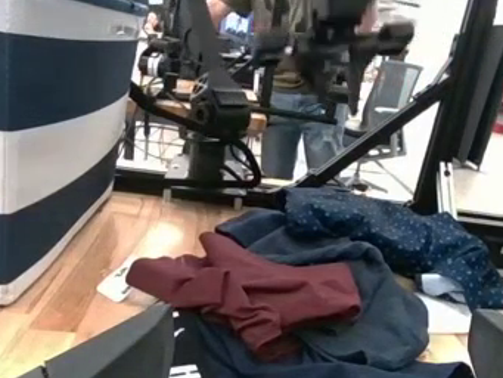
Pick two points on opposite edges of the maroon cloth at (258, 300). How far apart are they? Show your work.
Actual size: about 21.0 cm
Edges: (130, 270), (339, 320)
Size in the image = sqrt((339 - 130)^2 + (320 - 270)^2) = 215 px
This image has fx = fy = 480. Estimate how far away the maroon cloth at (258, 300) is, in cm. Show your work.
Depth = focal length * actual size / size in the image = 480 * 21.0 / 215 = 46.9 cm
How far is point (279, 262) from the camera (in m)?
0.51
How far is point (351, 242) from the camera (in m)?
0.56
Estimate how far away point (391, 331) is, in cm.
45.2
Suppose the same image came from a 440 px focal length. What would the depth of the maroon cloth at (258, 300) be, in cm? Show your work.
Depth = focal length * actual size / size in the image = 440 * 21.0 / 215 = 43.0 cm
